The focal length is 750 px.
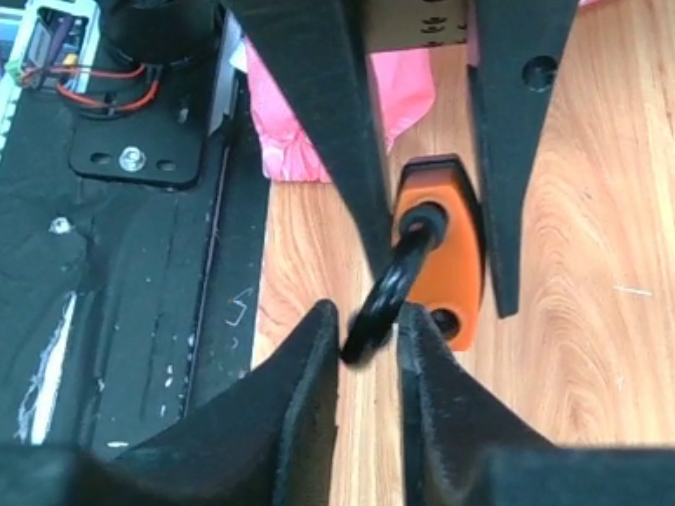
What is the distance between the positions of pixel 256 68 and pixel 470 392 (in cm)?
32.9

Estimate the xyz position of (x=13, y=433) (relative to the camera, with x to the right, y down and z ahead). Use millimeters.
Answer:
(-151, 84, 367)

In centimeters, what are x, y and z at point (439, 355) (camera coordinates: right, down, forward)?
(1.5, 1.5, 11.1)

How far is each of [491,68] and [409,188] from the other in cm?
3.6

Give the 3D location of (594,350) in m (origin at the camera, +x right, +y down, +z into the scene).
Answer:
(0.142, 0.054, 0.405)

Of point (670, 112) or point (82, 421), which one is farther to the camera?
point (670, 112)

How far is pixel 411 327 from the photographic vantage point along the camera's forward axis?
125mm

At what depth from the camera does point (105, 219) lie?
41.0 cm

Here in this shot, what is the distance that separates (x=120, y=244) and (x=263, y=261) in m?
0.075

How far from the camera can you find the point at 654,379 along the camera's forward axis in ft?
1.315

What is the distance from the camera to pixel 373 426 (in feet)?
1.255

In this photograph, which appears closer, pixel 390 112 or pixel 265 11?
pixel 265 11

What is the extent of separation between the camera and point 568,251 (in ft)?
1.401

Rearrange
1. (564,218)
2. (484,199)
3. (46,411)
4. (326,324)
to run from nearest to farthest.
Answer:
1. (326,324)
2. (484,199)
3. (46,411)
4. (564,218)

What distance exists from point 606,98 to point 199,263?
0.277m

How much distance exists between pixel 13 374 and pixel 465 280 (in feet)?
0.917

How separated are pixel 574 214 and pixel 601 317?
0.064 m

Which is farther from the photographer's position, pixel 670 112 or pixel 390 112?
pixel 670 112

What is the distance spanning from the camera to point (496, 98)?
0.157 m

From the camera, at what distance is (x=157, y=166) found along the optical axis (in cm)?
42.0

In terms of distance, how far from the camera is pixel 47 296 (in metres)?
0.393

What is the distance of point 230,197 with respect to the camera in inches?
16.87

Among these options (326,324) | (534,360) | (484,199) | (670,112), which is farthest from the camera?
(670,112)
